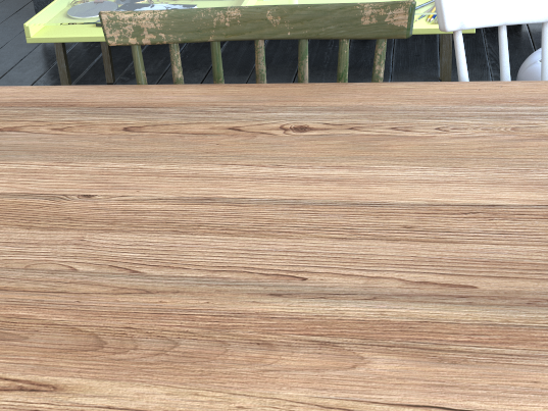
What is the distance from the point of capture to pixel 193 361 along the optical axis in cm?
76

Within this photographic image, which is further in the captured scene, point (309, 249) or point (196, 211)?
point (196, 211)

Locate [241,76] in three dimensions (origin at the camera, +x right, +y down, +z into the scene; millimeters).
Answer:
(-125, -490, 3402)

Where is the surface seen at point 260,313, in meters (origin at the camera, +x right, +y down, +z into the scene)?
(-0.01, 0.10, 0.82)

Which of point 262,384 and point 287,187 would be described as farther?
point 287,187

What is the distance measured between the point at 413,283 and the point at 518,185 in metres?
0.23

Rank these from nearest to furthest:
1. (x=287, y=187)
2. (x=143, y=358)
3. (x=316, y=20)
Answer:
1. (x=143, y=358)
2. (x=287, y=187)
3. (x=316, y=20)

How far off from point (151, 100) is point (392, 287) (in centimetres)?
57

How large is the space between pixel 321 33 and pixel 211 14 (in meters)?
0.17

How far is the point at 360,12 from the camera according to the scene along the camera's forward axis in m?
1.29

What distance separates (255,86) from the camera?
1.31 meters

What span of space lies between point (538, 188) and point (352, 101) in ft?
1.05

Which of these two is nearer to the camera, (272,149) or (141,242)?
(141,242)

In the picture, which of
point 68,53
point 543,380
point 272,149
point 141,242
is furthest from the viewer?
point 68,53

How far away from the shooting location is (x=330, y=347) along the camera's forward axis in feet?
2.53

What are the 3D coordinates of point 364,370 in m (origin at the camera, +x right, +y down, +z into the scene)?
(0.07, 0.13, 0.74)

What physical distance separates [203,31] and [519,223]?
2.01 ft

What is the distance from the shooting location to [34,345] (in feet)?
2.60

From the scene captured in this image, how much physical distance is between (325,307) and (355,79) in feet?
8.36

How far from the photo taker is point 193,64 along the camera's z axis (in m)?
3.56

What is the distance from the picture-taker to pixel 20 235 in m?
0.97

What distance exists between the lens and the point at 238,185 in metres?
1.04

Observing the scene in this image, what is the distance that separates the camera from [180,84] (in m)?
1.37
